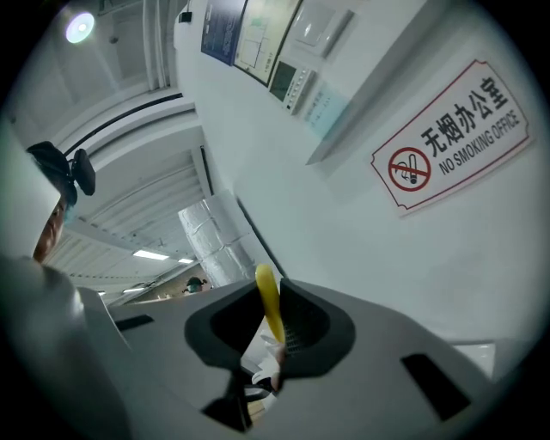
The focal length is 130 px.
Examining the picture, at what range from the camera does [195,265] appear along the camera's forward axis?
5166 mm

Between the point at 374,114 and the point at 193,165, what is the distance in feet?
6.729

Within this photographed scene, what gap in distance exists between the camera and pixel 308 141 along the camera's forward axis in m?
0.212

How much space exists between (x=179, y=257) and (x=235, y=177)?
15.700ft

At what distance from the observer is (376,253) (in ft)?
0.771

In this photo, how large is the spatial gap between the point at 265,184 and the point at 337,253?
351mm

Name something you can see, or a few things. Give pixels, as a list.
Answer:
- no-smoking sign (451, 137)

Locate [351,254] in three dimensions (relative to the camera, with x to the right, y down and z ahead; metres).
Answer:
(0.193, 0.093, 0.296)

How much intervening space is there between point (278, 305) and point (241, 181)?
67.6 centimetres

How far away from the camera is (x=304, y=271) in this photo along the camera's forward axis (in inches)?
21.40

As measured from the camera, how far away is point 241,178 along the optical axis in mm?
667

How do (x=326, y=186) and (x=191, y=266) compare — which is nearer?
(x=326, y=186)

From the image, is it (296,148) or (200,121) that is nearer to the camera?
(296,148)

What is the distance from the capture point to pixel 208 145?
38.65 inches

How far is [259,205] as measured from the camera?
0.631 meters

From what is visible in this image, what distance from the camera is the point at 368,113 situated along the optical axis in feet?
0.474

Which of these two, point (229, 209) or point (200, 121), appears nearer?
point (229, 209)

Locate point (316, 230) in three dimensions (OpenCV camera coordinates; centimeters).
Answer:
(12.1, 3.7, 37.5)
